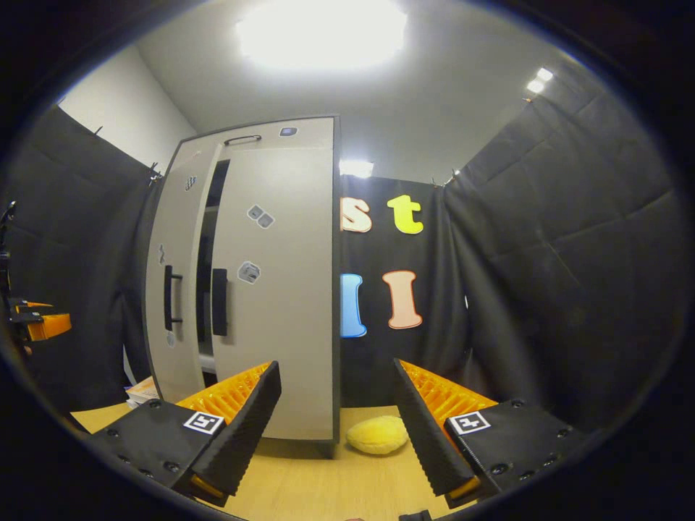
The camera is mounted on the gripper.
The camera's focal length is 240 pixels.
[request] How far is the surface at (284, 290) from where the picture was taken, in centimeters? No need to be exact. Leave out the unit.
[reply] 43
[request] How far is the surface at (531, 234) from where the picture was taken, in centimeters? No need to be exact. Leave out the unit.
[reply] 63
[request] How far is the surface at (364, 328) from where the picture was taken, in centimeters? No need to be exact. Leave out the unit.
[reply] 90
